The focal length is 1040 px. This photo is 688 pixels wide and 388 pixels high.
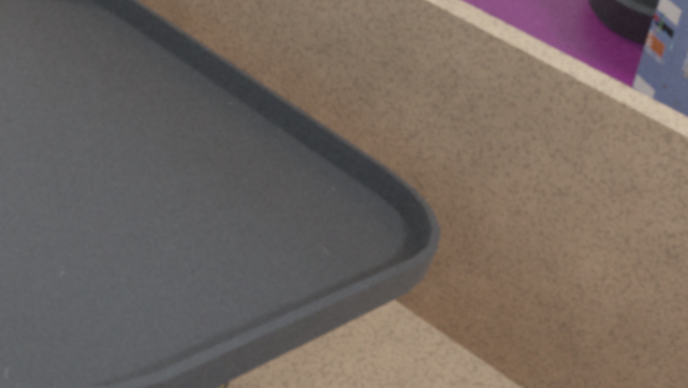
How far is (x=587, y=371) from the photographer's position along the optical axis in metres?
0.545

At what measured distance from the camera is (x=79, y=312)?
34.8 centimetres

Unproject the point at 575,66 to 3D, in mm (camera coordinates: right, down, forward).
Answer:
(101, -56, 452)

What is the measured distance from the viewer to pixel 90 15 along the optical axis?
57.0cm

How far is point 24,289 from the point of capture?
1.145 ft

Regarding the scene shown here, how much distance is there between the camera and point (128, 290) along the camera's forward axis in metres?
0.368

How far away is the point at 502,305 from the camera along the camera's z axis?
1.852 feet

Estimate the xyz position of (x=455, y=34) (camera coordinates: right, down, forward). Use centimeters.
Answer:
(5.2, -7.4, 48.1)

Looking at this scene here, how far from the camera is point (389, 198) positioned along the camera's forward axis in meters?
0.498

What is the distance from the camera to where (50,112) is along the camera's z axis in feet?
1.510

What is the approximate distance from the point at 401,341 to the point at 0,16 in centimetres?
28.4

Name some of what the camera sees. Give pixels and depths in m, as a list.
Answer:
- tray [43, 186]: 0.407 m
